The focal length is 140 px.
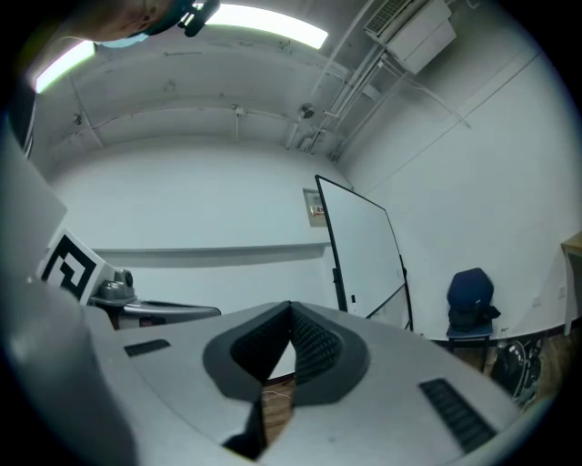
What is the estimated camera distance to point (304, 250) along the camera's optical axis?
1.63 m

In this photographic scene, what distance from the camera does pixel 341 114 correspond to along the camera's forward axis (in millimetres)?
1601

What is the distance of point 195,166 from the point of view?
4.255 ft

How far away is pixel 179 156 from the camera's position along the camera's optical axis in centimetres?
125.3

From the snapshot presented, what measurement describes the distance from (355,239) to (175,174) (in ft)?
6.11

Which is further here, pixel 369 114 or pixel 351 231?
pixel 369 114

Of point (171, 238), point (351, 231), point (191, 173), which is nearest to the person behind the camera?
point (351, 231)

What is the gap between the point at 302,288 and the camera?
145.7 cm

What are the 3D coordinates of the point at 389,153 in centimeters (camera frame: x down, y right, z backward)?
(-108.6, 132.5, -149.4)

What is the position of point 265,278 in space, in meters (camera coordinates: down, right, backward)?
(0.463, -0.283, -1.341)

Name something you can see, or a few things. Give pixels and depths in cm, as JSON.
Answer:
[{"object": "whiteboard", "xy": [364, 256], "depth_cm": 83.2}]

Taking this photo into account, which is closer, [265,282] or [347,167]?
[265,282]

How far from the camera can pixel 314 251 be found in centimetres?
168.3

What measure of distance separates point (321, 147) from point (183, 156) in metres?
2.10

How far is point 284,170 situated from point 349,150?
133.4 centimetres

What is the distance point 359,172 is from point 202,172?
2246mm

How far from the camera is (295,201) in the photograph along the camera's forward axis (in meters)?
1.66

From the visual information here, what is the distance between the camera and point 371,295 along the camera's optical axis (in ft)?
2.45
